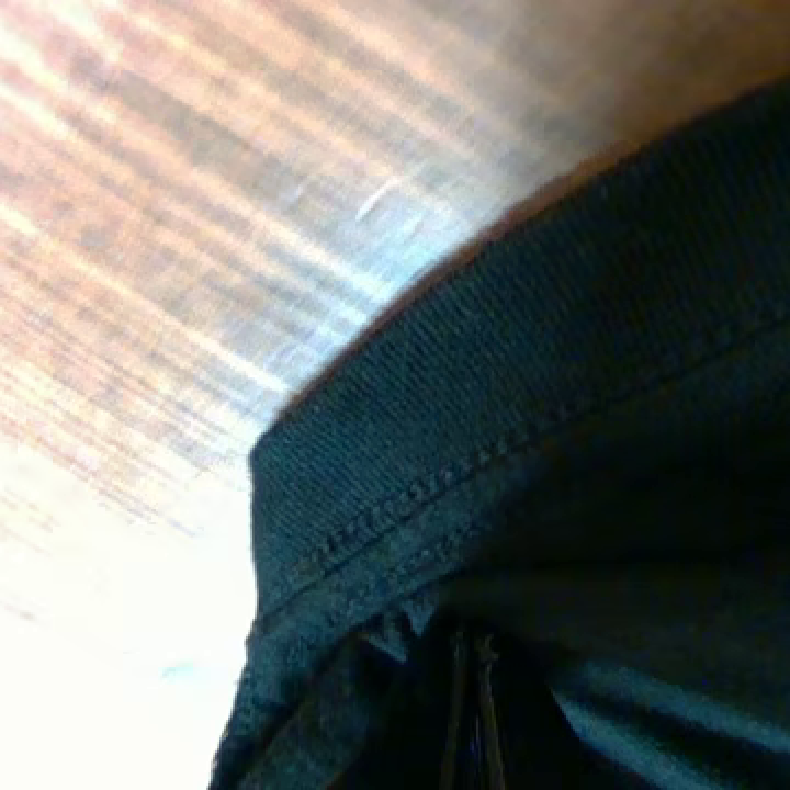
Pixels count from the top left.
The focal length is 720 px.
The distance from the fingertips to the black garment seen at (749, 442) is 45 millimeters.
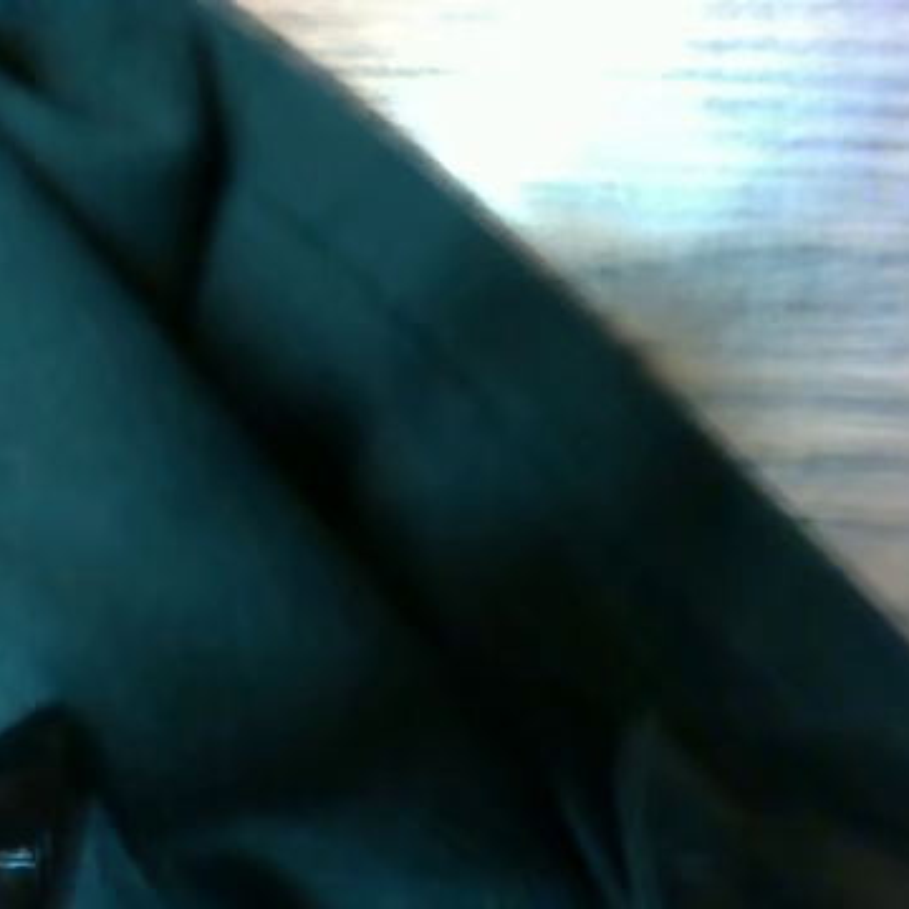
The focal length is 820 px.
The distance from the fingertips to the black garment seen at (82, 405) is 62 millimeters.
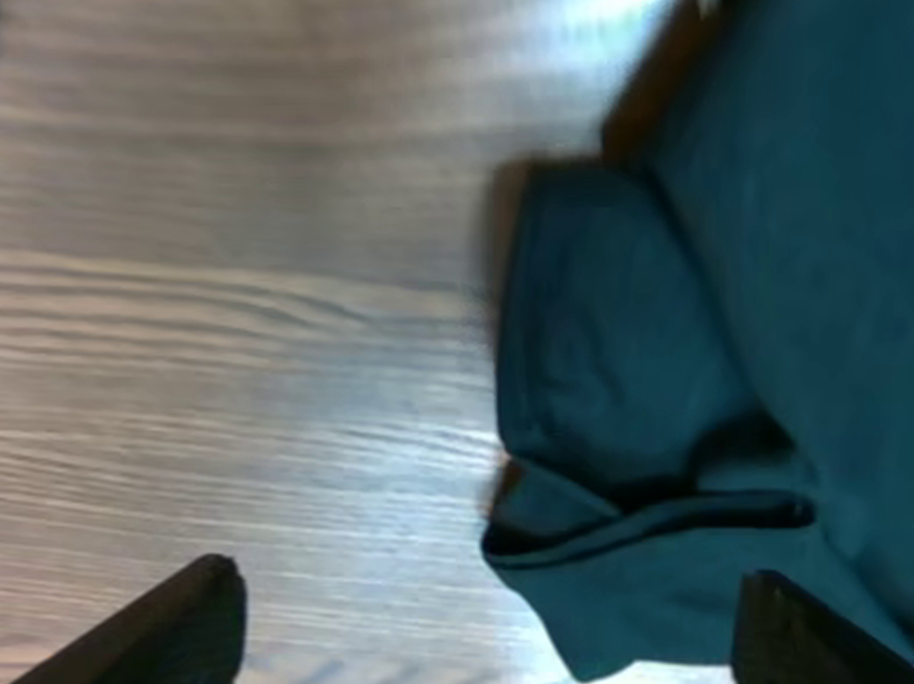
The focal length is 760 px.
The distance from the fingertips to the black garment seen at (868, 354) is 190 millimeters.
